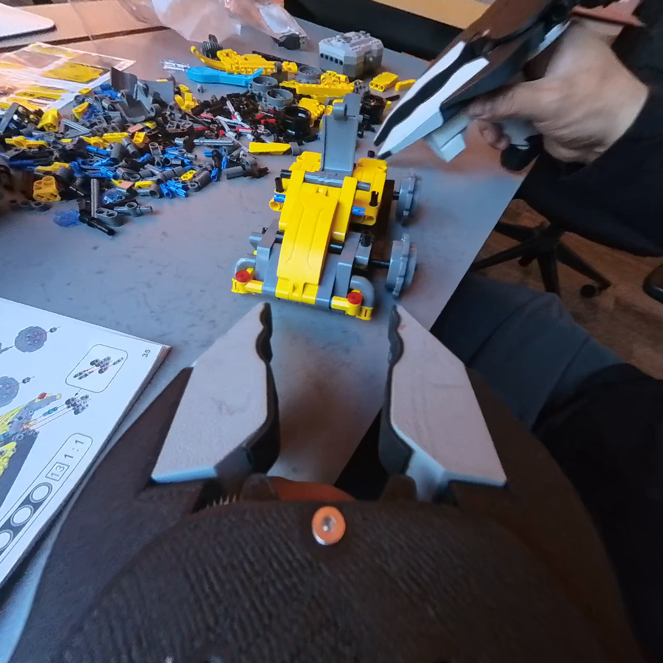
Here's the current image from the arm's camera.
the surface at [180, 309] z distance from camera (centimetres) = 17
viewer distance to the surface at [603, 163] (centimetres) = 25
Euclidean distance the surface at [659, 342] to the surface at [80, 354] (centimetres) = 174
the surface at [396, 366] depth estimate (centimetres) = 9
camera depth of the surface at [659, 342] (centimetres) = 112
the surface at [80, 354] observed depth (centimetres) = 15
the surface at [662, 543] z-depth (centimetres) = 13
